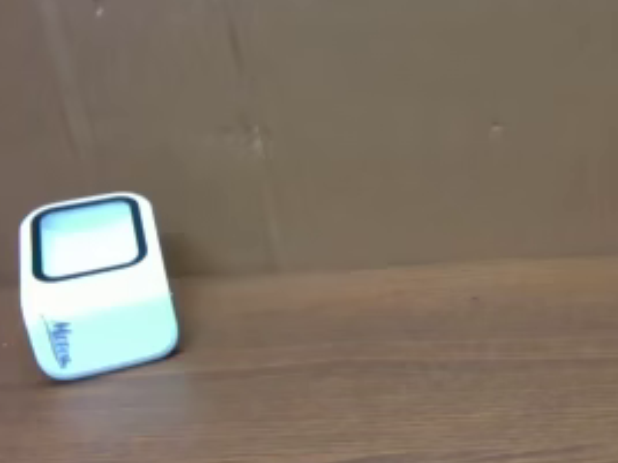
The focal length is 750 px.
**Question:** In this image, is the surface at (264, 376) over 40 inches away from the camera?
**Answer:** No

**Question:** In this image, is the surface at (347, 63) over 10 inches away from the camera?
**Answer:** Yes

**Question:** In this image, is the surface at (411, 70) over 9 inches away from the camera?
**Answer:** Yes

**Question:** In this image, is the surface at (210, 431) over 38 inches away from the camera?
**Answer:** No

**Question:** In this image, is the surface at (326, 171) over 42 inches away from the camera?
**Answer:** No

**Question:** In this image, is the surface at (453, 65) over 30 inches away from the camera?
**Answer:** No

